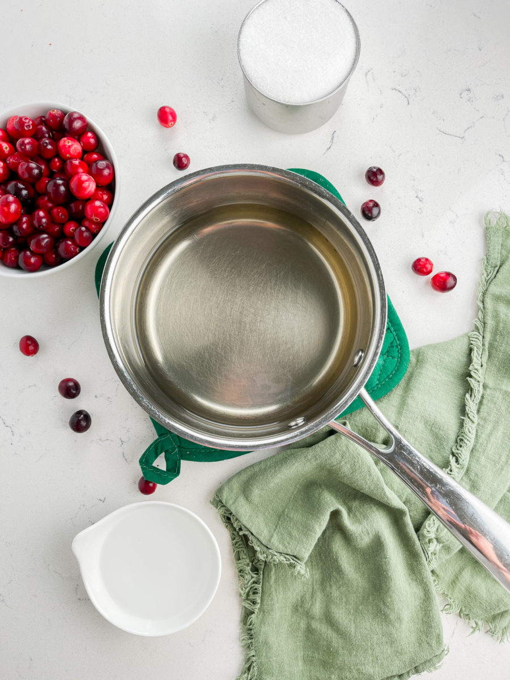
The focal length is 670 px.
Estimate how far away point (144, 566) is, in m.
0.42
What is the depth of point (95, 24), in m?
0.43
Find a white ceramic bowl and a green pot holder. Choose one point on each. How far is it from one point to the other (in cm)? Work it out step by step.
White ceramic bowl: at (149, 567), depth: about 41.6 cm
Green pot holder: at (204, 453), depth: about 41.4 cm
Gap across the image: about 7.9 cm
Depth gap = 41.6 - 41.4 = 0.2 cm
Straight-line distance = sqrt(gap across the image^2 + depth gap^2) = sqrt(7.9^2 + 0.2^2) = 7.9 cm
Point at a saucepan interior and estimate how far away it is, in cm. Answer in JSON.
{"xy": [243, 306], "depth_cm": 41.0}
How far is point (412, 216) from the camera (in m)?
0.43
